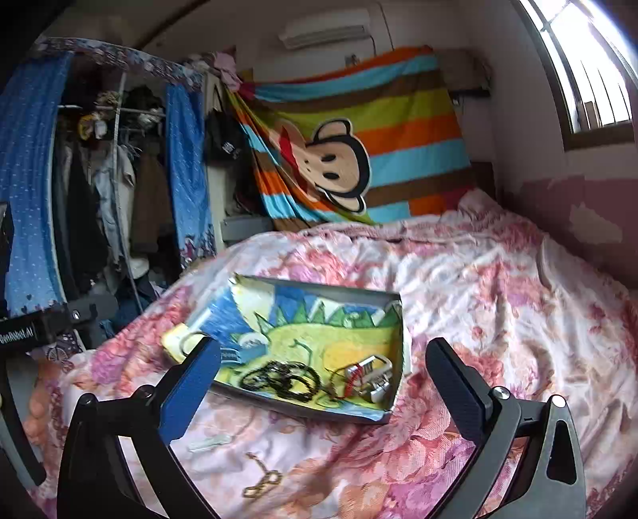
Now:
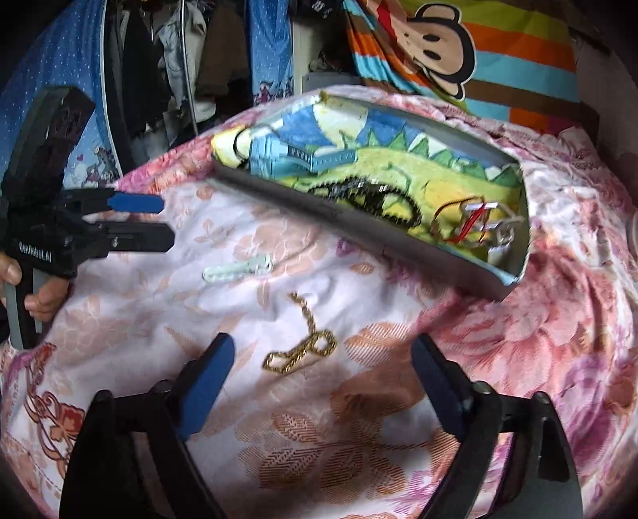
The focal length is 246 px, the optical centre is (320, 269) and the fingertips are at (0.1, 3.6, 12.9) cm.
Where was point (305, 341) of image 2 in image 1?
[263, 478]
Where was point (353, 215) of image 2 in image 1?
[272, 400]
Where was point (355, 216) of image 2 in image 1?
[273, 400]
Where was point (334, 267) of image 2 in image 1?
[270, 432]
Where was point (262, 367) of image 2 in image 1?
[243, 496]
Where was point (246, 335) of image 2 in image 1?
[228, 482]
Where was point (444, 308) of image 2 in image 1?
[349, 439]
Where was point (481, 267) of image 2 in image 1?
[360, 416]
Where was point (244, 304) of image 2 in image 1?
[220, 464]
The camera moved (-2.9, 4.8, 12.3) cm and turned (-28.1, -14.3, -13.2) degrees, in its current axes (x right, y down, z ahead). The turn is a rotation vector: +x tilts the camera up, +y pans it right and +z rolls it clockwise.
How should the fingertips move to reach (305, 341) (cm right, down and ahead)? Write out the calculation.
In image 1: (263, 478)
Lens distortion: too large to triangulate
Depth by eye ≈ 15.7 cm
Right of the camera ≈ -1.0 cm
Down from the camera ≈ 4.8 cm
From the fingertips = (right, down, depth) - fingertips = (-1.0, 4.8, 15.7) - (0.1, 3.6, 12.9) = (-1.1, 1.2, 2.8) cm
Between the fingers? no
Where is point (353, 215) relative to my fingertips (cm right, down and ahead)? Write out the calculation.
In image 1: (272, 400)
Lens distortion: too large to triangulate
Depth by eye ≈ 18.8 cm
Right of the camera = (x - centre x) × depth / focal length = (353 - 320) × 18.8 / 246 = 2.5 cm
Down from the camera = (y - centre y) × depth / focal length = (215 - 269) × 18.8 / 246 = -4.1 cm
From the fingertips = (right, down, depth) - fingertips = (2.5, -4.1, 18.8) - (0.1, 3.6, 12.9) = (2.4, -7.7, 5.9) cm
Between the fingers? no
